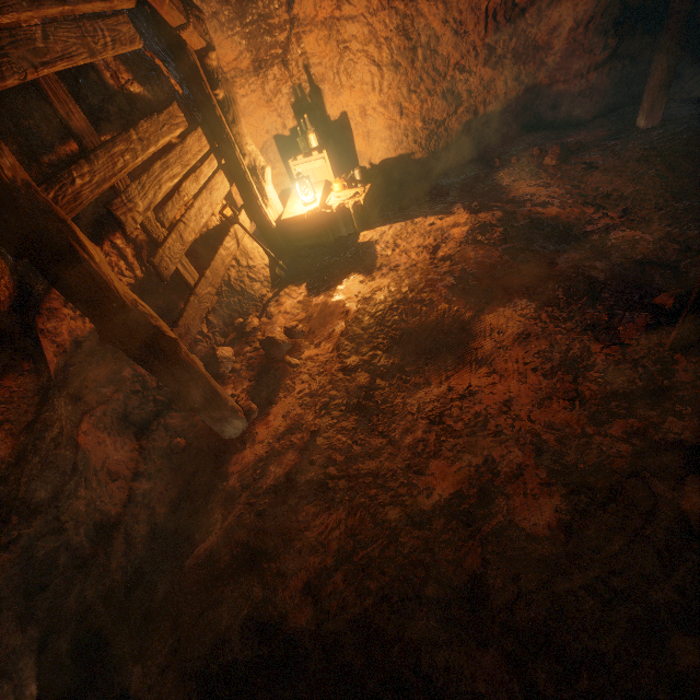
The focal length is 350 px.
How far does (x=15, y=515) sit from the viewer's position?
2.46 meters

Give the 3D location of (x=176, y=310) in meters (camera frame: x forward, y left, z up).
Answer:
(4.10, 2.03, 0.47)

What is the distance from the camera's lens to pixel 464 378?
326 cm

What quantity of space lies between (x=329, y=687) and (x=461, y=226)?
4.66 meters

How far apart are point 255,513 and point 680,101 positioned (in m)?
8.38

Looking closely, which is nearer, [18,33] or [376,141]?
[18,33]

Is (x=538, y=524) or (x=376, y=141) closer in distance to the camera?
(x=538, y=524)

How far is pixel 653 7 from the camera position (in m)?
4.85

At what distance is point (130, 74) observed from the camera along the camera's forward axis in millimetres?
3584

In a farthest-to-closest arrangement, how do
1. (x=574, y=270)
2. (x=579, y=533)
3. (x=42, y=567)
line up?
(x=574, y=270) > (x=42, y=567) > (x=579, y=533)

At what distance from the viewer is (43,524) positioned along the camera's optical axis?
8.66ft

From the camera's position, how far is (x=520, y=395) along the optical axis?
118 inches

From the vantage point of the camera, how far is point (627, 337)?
2.96 metres

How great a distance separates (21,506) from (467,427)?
11.1 ft

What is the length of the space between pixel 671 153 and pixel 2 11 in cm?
666

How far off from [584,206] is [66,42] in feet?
17.9

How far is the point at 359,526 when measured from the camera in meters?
2.49

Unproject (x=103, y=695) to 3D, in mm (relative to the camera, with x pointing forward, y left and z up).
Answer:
(2348, 1654, -2315)

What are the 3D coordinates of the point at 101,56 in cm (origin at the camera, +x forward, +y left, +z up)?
(287, 204, 241)

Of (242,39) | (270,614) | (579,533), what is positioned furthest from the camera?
(242,39)

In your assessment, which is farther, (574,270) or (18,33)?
(574,270)

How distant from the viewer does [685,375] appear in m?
2.63

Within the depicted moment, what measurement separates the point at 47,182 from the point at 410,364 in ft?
10.3
